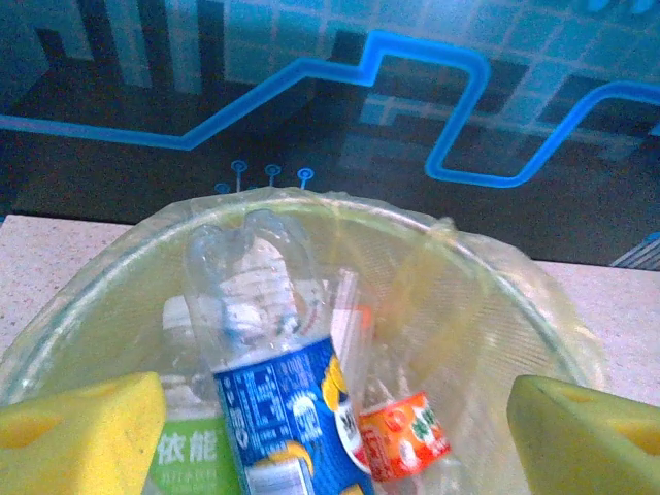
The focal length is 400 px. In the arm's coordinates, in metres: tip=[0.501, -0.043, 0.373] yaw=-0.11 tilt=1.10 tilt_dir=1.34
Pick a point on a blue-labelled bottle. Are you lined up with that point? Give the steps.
Blue-labelled bottle: pixel (278, 397)
Spot straight below the gripper: (291, 446)
Gap right in the image: about -0.007 m
Gap up in the image: about 0.016 m
Image right, in the arm's axes = (cos(yaw), sin(yaw)) = (cos(-0.11), sin(-0.11)) = (0.994, -0.110)
Image up, in the arm's axes = (-sin(yaw), cos(yaw)) = (0.110, 0.994)
Move = gap right * image right + gap up * image up = -0.007 * (0.994, -0.110) + 0.016 * (0.110, 0.994) = (-0.005, 0.017) m
Goal = tip + move = (0.501, -0.043) + (-0.005, 0.017) = (0.496, -0.026) m
Length of the move = sqrt((-0.005)^2 + 0.017^2) = 0.018 m
Lined up (within 0.02 m)? 0.018 < 0.02, so yes
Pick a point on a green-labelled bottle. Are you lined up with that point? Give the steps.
Green-labelled bottle: pixel (191, 452)
Spot straight below the gripper: (291, 446)
Gap right in the image: about -0.040 m
Gap up in the image: about 0.003 m
Image right, in the arm's axes = (cos(yaw), sin(yaw)) = (cos(-0.11), sin(-0.11)) = (0.994, -0.110)
Image up, in the arm's axes = (-sin(yaw), cos(yaw)) = (0.110, 0.994)
Move = gap right * image right + gap up * image up = -0.040 * (0.994, -0.110) + 0.003 * (0.110, 0.994) = (-0.039, 0.007) m
Goal = tip + move = (0.501, -0.043) + (-0.039, 0.007) = (0.462, -0.036) m
Length of the move = sqrt((-0.039)^2 + 0.007^2) = 0.040 m
Lined up (within 0.02 m)? 0.040 >= 0.02, so no
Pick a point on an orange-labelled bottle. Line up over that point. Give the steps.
Orange-labelled bottle: pixel (404, 438)
Spot straight below the gripper: (291, 446)
Gap right in the image: about 0.083 m
Gap up in the image: about 0.021 m
Image right, in the arm's axes = (cos(yaw), sin(yaw)) = (cos(-0.11), sin(-0.11)) = (0.994, -0.110)
Image up, in the arm's axes = (-sin(yaw), cos(yaw)) = (0.110, 0.994)
Move = gap right * image right + gap up * image up = 0.083 * (0.994, -0.110) + 0.021 * (0.110, 0.994) = (0.085, 0.012) m
Goal = tip + move = (0.501, -0.043) + (0.085, 0.012) = (0.586, -0.031) m
Length of the move = sqrt(0.085^2 + 0.012^2) = 0.086 m
Lined up already (within 0.02 m)? 0.086 >= 0.02, so no
